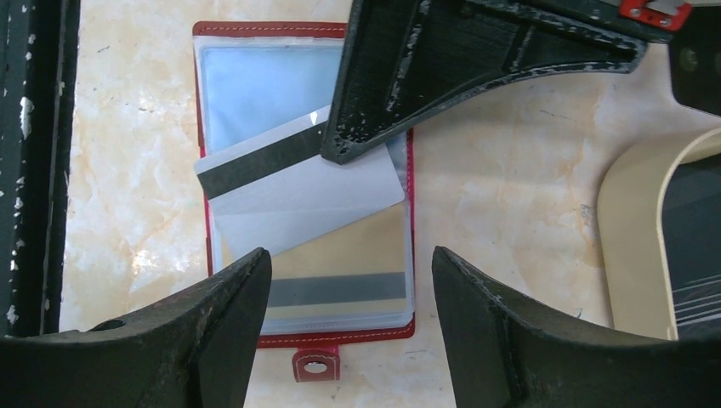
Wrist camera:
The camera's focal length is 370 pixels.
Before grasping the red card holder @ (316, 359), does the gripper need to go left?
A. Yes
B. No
A. Yes
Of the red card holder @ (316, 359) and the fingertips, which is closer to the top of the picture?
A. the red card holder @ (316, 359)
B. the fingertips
B. the fingertips
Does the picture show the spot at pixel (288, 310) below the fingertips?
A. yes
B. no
A. yes
